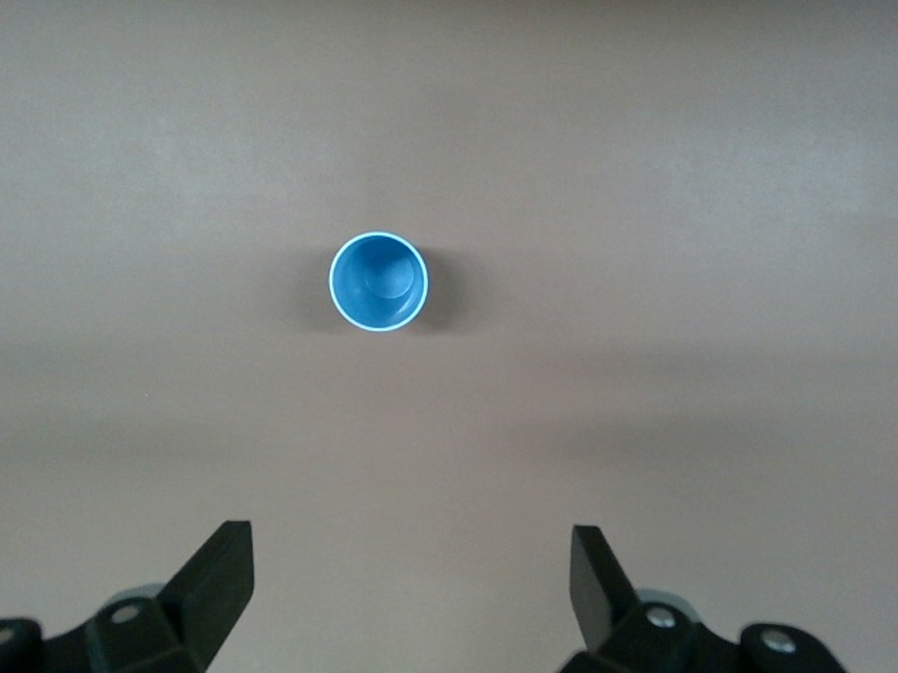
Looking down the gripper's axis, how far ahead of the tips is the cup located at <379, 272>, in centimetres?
Roughly 38.3 cm.
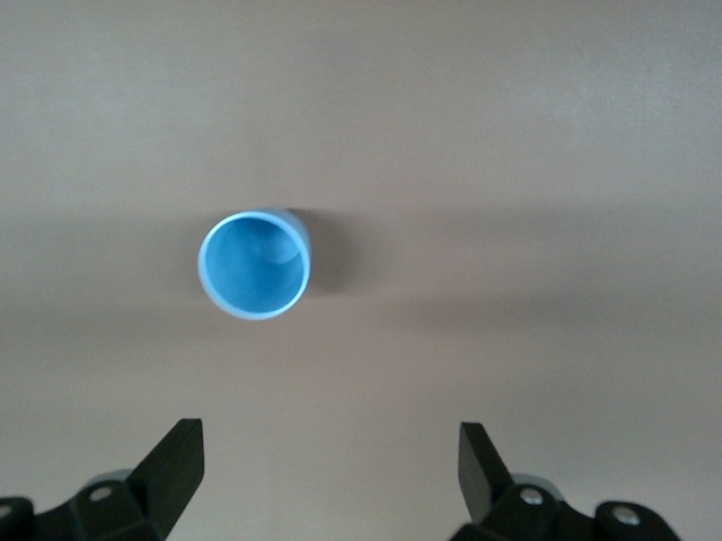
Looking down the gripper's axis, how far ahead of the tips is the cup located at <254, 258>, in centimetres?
Roughly 25.7 cm.
